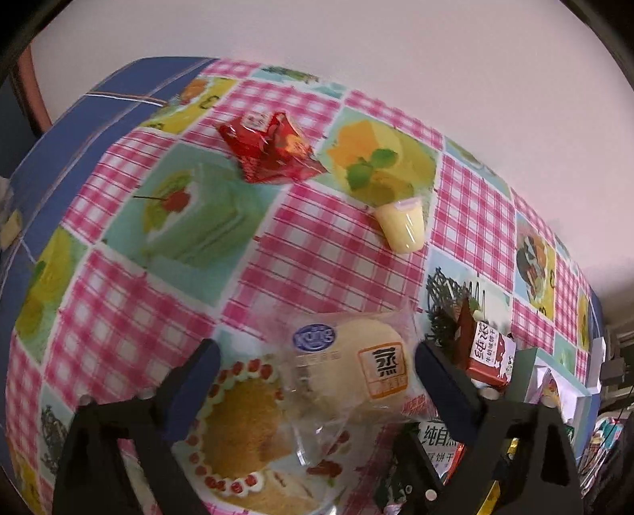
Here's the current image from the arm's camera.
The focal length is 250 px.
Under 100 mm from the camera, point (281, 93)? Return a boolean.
False

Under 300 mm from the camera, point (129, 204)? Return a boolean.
True

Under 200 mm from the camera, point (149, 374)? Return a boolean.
True

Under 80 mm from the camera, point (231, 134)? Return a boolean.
False

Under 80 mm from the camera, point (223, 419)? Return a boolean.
False

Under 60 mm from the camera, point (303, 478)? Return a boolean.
False

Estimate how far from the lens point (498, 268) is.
205 mm

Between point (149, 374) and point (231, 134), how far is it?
163 mm

